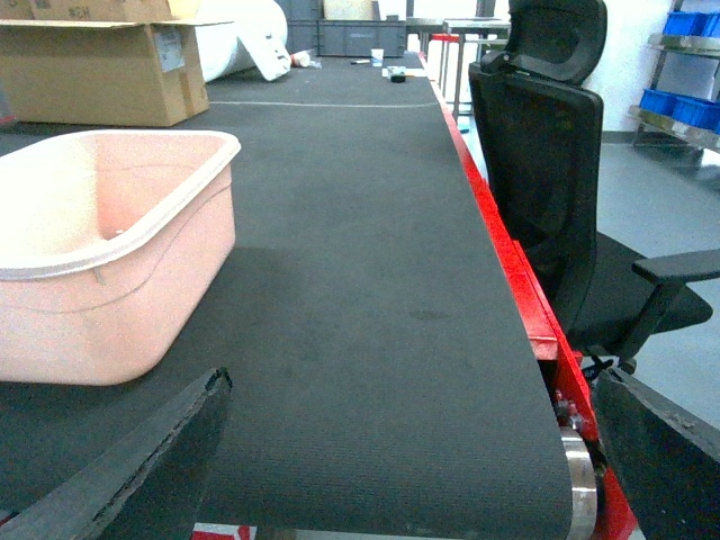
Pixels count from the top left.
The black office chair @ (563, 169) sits 89.1 centimetres from the camera.
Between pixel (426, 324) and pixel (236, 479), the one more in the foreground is pixel (236, 479).
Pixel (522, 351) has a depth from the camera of 43.7 centimetres.
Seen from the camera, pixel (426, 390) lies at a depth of 39.3 centimetres.
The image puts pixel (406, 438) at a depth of 35.6 centimetres.
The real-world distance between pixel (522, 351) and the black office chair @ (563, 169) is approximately 58.8 centimetres.
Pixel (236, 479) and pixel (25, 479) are 15.5 centimetres apart.
